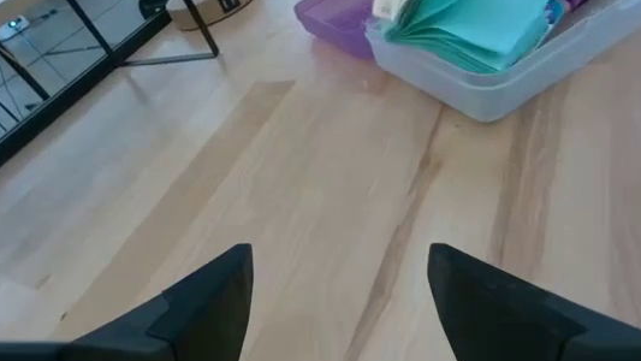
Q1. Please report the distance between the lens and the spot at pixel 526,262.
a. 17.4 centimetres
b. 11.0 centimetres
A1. a

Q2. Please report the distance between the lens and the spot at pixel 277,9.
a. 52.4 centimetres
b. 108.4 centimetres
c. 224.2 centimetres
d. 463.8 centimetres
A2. a

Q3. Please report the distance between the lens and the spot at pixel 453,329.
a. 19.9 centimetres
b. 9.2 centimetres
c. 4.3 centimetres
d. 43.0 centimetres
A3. b

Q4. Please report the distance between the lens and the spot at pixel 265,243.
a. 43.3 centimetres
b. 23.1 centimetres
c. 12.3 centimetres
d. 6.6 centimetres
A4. b

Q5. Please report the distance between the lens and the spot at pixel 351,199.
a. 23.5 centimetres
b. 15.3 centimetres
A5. a

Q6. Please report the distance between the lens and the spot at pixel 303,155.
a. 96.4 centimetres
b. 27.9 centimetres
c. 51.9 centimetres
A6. b

